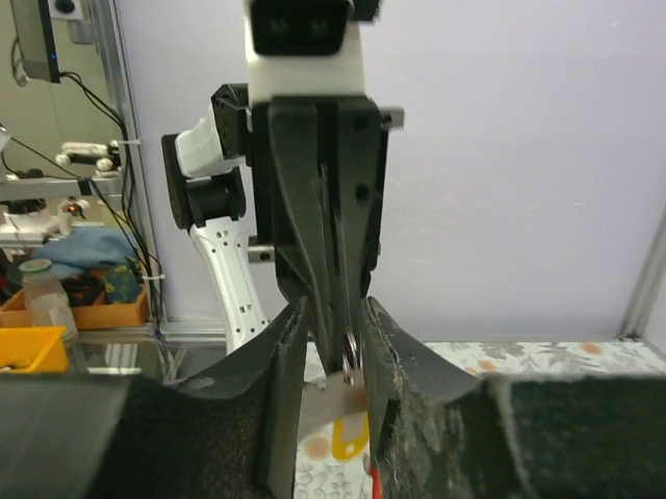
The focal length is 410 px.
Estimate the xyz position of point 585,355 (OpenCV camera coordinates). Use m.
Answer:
(0.491, 0.199, 0.796)

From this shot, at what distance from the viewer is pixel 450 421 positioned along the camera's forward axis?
4.4 cm

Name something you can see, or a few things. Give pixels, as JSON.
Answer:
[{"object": "red key", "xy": [376, 488]}, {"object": "ring", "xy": [351, 348]}]

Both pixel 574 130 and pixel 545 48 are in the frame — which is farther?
pixel 574 130

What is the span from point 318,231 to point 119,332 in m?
0.78

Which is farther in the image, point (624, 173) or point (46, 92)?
point (46, 92)

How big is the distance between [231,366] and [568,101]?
0.81 metres

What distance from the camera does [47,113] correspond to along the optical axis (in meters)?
2.05

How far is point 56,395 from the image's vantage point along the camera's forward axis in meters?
0.03

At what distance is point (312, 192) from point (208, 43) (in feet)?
1.92

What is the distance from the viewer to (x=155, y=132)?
0.70m

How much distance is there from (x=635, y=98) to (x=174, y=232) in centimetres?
86.9

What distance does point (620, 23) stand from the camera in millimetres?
658

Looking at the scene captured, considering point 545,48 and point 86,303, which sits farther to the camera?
point 86,303

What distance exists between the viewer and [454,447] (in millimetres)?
43

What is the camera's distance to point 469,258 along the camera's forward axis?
0.82 meters

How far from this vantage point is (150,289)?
809 millimetres

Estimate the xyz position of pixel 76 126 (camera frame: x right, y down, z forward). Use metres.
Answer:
(-1.339, -0.659, 2.074)
